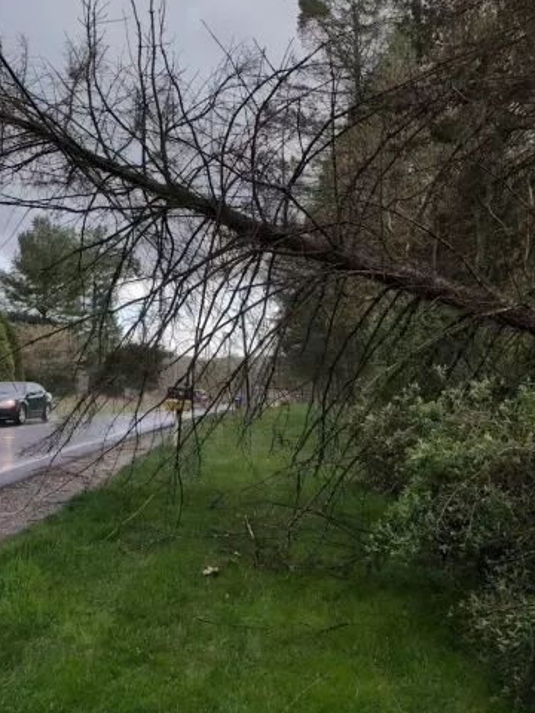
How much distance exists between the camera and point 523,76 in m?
4.63

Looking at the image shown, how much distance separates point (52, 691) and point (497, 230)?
337 cm

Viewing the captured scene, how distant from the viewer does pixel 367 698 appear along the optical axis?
4272 millimetres

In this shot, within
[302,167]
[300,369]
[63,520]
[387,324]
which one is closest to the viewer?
[302,167]

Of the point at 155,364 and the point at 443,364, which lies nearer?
the point at 155,364

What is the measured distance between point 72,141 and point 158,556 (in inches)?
189

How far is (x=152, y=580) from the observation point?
244 inches

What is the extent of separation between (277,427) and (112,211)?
2.28 meters

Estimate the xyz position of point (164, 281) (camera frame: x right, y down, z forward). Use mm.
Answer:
(-399, -291, 3033)

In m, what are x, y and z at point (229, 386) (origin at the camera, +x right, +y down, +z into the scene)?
(-0.16, 0.13, 3.30)

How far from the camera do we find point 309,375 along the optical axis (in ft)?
13.1

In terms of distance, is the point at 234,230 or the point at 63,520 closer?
the point at 234,230

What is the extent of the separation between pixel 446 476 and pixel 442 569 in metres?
0.83

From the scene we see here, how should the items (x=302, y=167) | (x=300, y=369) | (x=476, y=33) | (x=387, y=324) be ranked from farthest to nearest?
1. (x=387, y=324)
2. (x=476, y=33)
3. (x=300, y=369)
4. (x=302, y=167)

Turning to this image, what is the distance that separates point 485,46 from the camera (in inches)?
165

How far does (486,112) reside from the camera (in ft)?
14.3

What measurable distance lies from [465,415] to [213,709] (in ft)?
7.55

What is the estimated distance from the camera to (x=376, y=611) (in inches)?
223

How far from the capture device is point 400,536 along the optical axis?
17.4 ft

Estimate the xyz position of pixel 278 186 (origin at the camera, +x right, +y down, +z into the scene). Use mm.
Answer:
(41, -627, 2870)

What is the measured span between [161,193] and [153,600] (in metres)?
3.68

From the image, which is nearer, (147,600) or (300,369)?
(300,369)

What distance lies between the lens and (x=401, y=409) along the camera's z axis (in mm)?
6652
